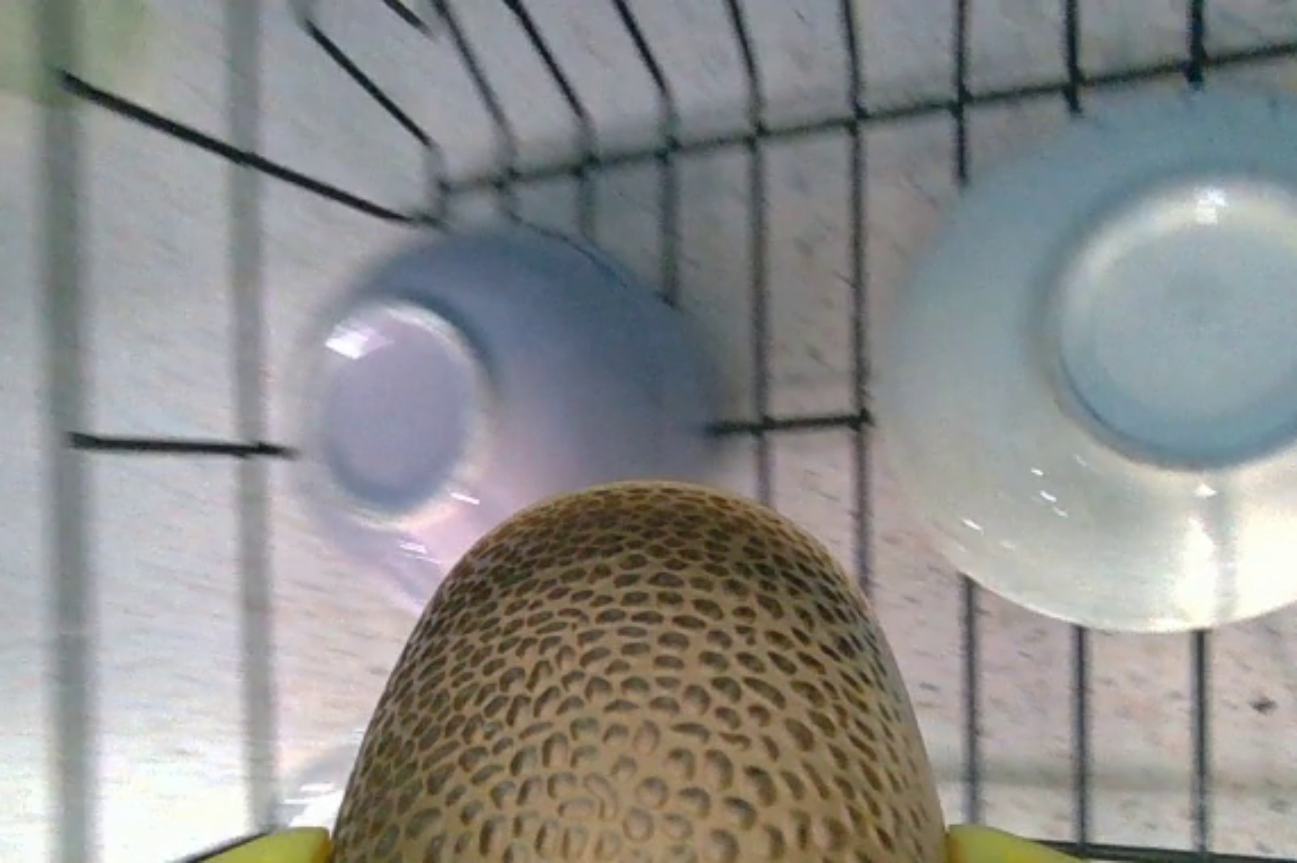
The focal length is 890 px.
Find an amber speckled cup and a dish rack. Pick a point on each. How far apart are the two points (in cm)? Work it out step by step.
Amber speckled cup: pixel (639, 834), depth ≈ 7.0 cm
Dish rack: pixel (741, 39), depth ≈ 25.5 cm
Difference in the image plane ≈ 17.4 cm
Depth difference = 25.5 - 7.0 = 18.5 cm
Distance = sqrt(difference in the image plane^2 + depth difference^2) = sqrt(17.4^2 + 18.5^2) = 25.4 cm
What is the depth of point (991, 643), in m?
0.24
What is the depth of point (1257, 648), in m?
0.22
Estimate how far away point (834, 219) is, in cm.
25.4
